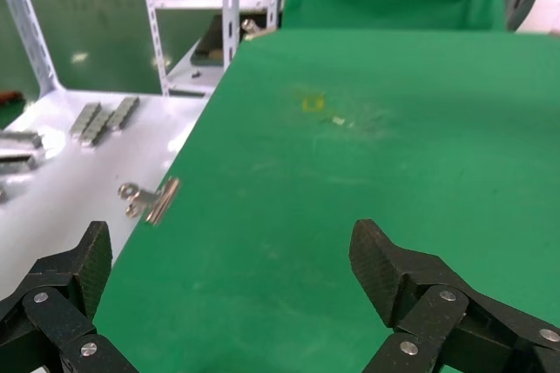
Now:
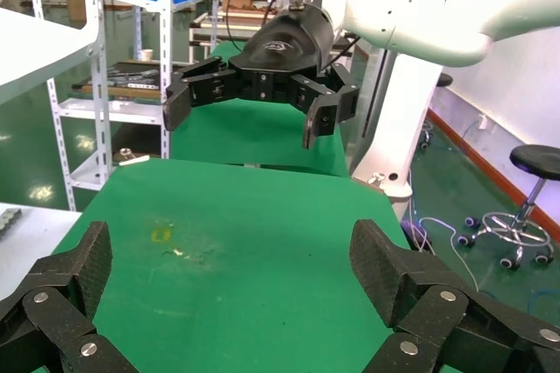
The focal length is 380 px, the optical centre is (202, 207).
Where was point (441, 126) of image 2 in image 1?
out of view
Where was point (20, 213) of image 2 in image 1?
[138, 101]
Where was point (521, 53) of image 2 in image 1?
out of view
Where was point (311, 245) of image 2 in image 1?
[509, 109]
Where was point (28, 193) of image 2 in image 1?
hidden
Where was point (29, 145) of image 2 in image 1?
[115, 59]
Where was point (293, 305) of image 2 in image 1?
[504, 173]
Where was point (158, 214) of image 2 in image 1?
[303, 83]
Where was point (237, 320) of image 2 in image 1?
[432, 188]
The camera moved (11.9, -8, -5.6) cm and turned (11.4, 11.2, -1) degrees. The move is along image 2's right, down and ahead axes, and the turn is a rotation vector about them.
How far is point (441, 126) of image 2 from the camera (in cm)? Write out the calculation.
Same point in image 1: out of view, so can't triangulate
Depth ≈ 326.1 cm
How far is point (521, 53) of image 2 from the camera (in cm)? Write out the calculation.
Same point in image 1: out of view, so can't triangulate
Depth ≈ 247.1 cm
